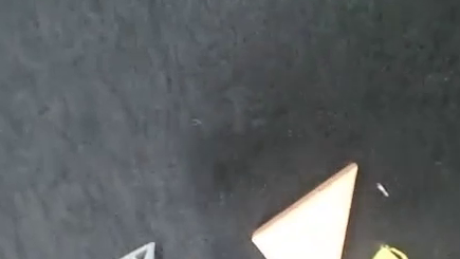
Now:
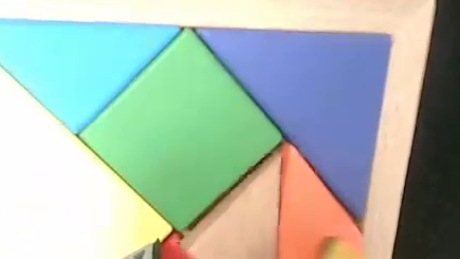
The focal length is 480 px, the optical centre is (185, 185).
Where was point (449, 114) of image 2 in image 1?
out of view
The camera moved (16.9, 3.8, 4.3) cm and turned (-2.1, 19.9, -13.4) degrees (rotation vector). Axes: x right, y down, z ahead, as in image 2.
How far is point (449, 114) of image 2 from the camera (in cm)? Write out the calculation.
In image 1: out of view, so can't triangulate
Depth ≈ 13.3 cm
